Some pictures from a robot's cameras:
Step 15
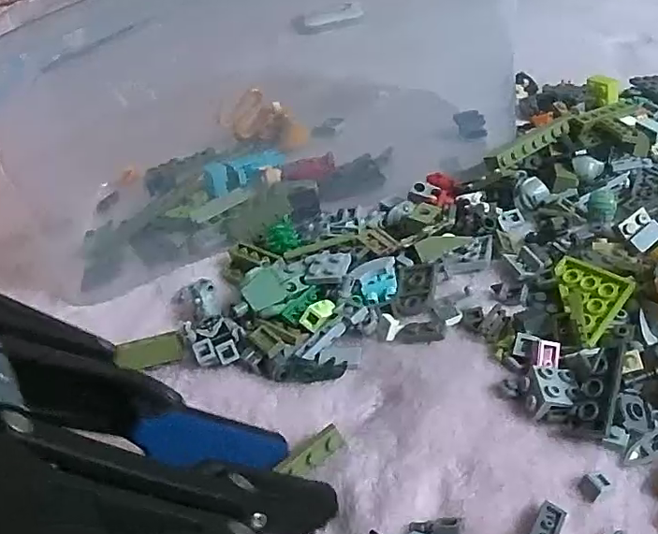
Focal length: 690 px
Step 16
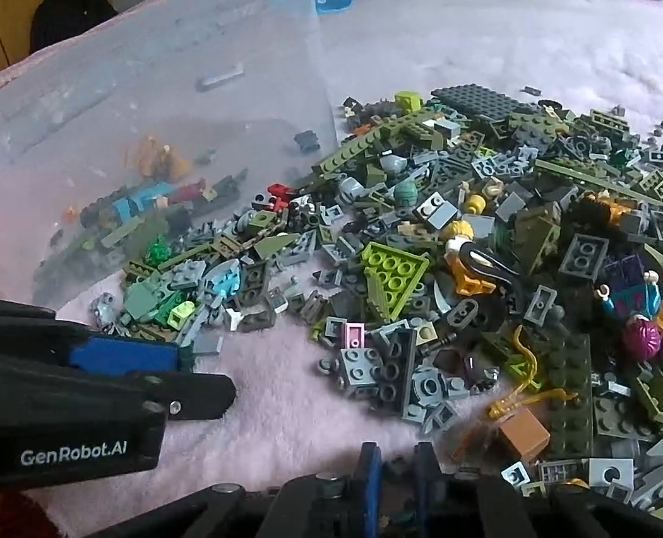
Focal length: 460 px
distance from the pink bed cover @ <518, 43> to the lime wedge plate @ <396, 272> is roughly 0.512 m
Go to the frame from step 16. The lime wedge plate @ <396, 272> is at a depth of 0.211 m.
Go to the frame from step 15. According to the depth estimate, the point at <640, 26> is 0.571 m from the camera.
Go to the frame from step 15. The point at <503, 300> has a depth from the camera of 0.269 m.
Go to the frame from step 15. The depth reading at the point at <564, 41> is 0.549 m.
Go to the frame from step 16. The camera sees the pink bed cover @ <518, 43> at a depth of 0.553 m.
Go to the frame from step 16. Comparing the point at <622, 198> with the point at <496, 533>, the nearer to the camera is the point at <496, 533>.
